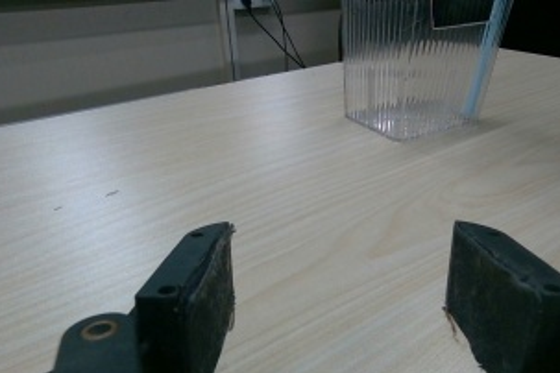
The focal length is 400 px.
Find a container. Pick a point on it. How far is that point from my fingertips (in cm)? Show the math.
Where the fingertips would meet: pixel (344, 248), depth ≈ 11.4 cm
Container: pixel (420, 43), depth ≈ 27.8 cm
Ahead = object depth - fingertip depth = 27.8 - 11.4 = 16.4 cm
Right of the fingertips ≈ 6.7 cm
Down from the fingertips ≈ -13.2 cm
Total distance = √(ahead² + right² + down²) = √(16.4² + 6.7² + (-13.2)²) = 22.1 cm
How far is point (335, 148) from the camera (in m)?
0.32
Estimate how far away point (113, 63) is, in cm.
132.9
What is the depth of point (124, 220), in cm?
23.3
